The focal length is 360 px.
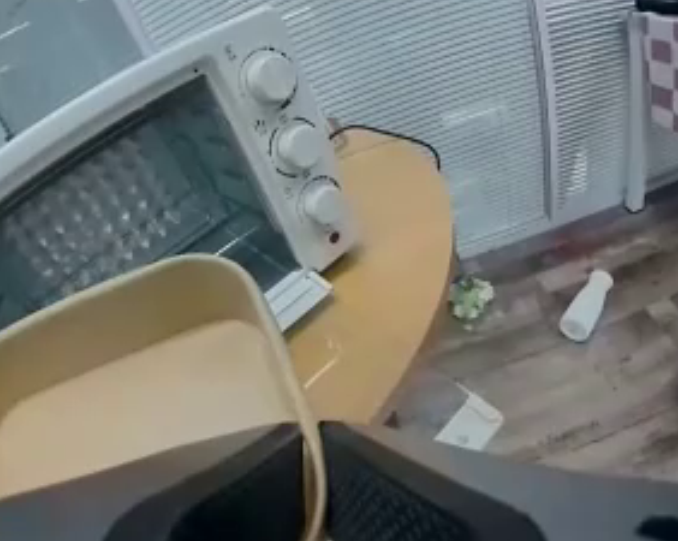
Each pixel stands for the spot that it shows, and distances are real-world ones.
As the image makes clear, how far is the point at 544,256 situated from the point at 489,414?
2.188 feet

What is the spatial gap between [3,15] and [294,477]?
144.9cm

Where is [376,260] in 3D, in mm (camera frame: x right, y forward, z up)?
(41, 400, 10)

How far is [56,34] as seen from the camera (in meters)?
0.768

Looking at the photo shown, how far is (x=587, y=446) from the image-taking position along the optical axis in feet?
2.711

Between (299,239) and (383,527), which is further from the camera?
(299,239)

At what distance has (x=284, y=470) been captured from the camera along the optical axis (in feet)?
0.316

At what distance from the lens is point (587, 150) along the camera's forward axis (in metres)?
1.185

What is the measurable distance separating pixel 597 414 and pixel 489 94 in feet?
3.191

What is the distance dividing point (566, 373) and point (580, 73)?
948mm

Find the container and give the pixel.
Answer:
(104, 400)

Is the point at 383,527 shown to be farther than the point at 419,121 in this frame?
No

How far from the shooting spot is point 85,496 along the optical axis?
63 millimetres

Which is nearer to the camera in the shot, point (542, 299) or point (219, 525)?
point (219, 525)

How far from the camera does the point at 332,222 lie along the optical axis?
34.6 cm

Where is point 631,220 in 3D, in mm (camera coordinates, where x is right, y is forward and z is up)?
(1221, 1305, 183)

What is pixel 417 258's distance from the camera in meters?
0.383

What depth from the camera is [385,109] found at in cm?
101.7
